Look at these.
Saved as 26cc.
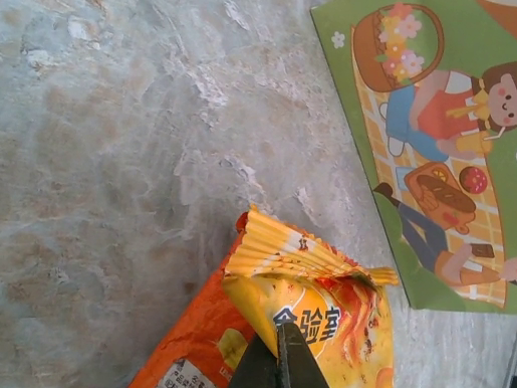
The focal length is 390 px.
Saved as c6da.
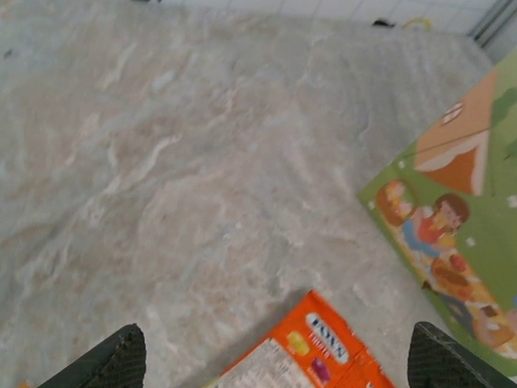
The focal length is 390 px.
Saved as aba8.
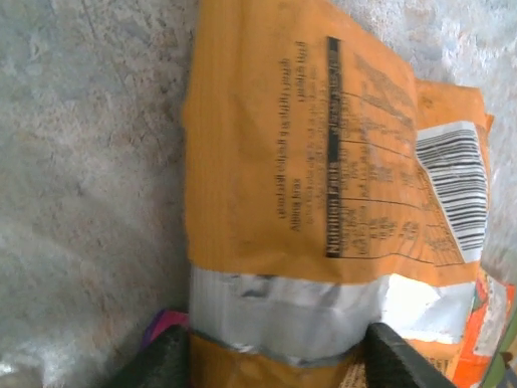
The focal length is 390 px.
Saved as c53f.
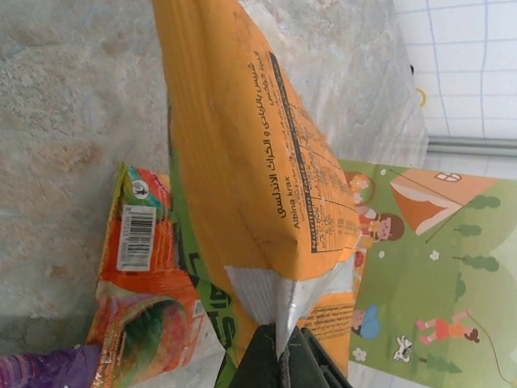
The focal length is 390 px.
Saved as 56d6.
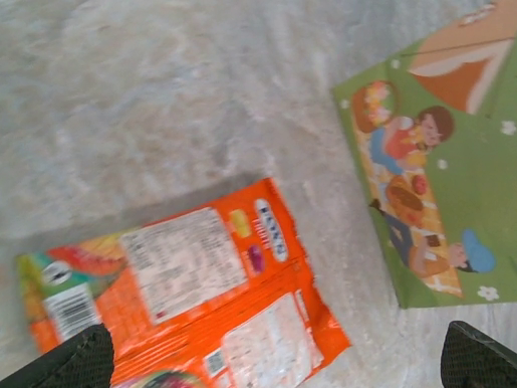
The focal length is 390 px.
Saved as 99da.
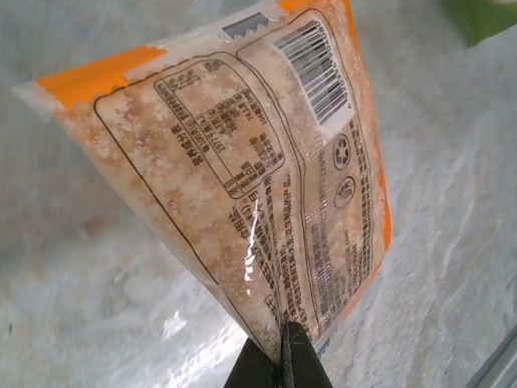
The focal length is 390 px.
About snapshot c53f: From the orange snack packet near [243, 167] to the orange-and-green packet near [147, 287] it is 0.156 m.
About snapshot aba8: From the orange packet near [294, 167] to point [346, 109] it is 0.019 m.
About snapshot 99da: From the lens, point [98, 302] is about 0.161 m away.
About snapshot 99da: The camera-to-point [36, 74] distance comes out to 0.155 m.
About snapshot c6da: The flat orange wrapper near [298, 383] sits 0.254 m from the camera.
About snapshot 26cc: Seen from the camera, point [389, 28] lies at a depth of 0.194 m.
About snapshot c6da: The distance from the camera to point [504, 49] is 0.735 m.
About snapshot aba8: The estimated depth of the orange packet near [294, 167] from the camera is 0.077 m.
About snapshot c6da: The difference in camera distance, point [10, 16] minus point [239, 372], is 0.128 m.
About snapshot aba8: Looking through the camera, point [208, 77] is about 0.080 m away.
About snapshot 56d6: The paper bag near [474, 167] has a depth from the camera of 0.258 m.
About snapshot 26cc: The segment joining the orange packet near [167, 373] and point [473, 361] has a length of 0.373 m.
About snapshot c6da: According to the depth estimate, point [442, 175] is 0.307 m from the camera.
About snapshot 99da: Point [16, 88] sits 0.146 m from the camera.
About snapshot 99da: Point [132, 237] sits 0.169 m from the camera.
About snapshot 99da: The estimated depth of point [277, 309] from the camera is 0.087 m.
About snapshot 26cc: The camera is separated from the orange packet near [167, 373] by 0.106 m.
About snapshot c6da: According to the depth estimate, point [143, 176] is 0.332 m from the camera.
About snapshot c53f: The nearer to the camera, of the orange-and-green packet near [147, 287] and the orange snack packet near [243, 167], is the orange snack packet.
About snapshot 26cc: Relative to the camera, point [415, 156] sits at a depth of 0.212 m.
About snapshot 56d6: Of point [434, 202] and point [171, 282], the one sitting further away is point [434, 202].
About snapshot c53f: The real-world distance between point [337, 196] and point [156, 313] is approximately 0.158 m.
